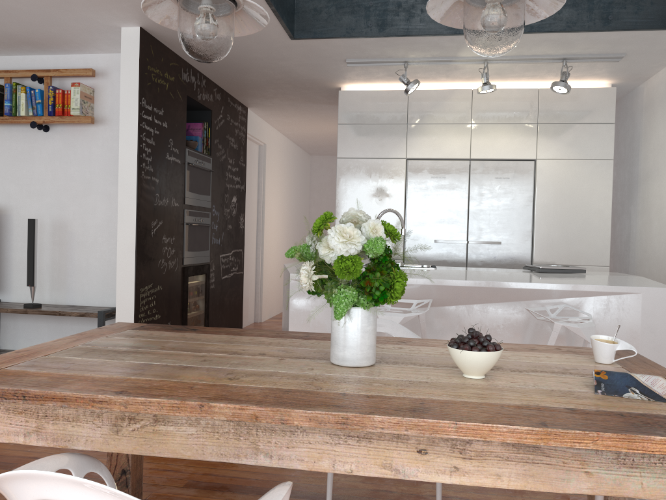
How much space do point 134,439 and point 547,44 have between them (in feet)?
12.8

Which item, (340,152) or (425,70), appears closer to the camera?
(425,70)

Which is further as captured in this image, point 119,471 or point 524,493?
point 524,493

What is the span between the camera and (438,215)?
17.0 ft

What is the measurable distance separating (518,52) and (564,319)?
2.25 metres

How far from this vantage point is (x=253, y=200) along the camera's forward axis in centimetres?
705

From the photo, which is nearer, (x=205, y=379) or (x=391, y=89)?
(x=205, y=379)

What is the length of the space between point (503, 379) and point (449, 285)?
5.90 ft

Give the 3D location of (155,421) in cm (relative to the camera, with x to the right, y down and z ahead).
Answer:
(-40, 39, 130)

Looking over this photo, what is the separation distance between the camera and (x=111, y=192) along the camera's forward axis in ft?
15.1

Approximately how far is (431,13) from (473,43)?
6.9 inches

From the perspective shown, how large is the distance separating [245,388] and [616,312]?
253 cm

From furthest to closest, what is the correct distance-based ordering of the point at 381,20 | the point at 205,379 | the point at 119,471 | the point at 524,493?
the point at 381,20 > the point at 524,493 > the point at 119,471 > the point at 205,379

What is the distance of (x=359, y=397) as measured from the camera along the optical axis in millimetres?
1300

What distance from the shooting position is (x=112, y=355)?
167 cm

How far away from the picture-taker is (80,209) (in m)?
4.65

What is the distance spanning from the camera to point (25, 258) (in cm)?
474

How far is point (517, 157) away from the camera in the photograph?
16.6 feet

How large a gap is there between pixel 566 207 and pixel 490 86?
1.36 meters

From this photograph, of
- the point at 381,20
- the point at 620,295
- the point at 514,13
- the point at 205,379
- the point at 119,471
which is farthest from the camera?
the point at 381,20

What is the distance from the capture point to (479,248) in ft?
16.8

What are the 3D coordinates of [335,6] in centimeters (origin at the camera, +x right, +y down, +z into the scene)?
(2, -171, 406)

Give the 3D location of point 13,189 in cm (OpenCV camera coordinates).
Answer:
(-263, -50, 474)
